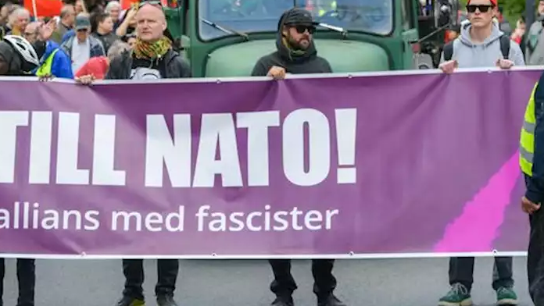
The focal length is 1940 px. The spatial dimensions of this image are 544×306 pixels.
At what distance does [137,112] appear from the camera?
11.4m

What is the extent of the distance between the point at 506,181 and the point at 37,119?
2.77m

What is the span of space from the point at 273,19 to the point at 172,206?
13.5 feet

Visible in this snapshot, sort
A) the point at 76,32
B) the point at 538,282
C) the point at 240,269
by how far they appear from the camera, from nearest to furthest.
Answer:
the point at 538,282 → the point at 240,269 → the point at 76,32

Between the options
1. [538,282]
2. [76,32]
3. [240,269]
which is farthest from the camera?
[76,32]

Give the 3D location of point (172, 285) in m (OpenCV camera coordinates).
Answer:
(-0.61, 0.81, 11.92)

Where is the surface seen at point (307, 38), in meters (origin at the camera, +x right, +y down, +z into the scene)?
(0.22, -0.69, 11.78)

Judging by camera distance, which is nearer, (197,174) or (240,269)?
(197,174)

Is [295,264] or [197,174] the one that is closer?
[197,174]

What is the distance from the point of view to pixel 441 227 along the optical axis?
37.3 ft

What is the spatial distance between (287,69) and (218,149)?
0.79 metres

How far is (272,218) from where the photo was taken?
11367 mm

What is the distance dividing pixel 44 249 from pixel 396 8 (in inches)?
192

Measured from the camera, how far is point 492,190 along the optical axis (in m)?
11.4

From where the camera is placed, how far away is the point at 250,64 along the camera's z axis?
14.5 meters

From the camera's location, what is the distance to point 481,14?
12283 mm

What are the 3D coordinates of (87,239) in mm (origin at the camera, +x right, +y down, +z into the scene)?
(-1078, 504, 11325)

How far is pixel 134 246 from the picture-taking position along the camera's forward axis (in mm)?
11322

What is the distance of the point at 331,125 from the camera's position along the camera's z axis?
448 inches

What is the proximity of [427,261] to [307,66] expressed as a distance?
9.16 ft

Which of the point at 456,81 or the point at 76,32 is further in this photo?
the point at 76,32

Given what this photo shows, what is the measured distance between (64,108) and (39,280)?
2419mm

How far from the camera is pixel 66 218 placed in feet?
37.1
